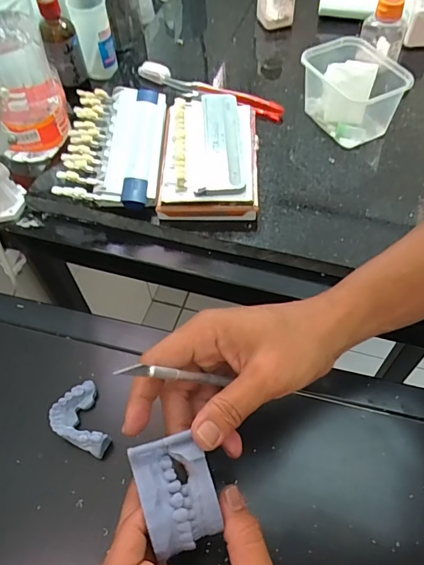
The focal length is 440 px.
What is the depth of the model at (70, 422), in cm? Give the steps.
Opposite edges: (80, 383), (101, 459)
Actual size ≈ 6.9 cm
Size in pixels = √((101 - 80)² + (459 - 383)²) = 79 px
Depth = focal length × actual size / size in pixels = 440 × 6.9 / 79 = 38.4 cm
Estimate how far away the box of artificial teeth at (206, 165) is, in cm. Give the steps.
Opposite edges: (206, 94), (206, 221)
Actual size ≈ 12.9 cm
Size in pixels = 221 - 94 = 127 px
Depth = focal length × actual size / size in pixels = 440 × 12.9 / 127 = 44.7 cm
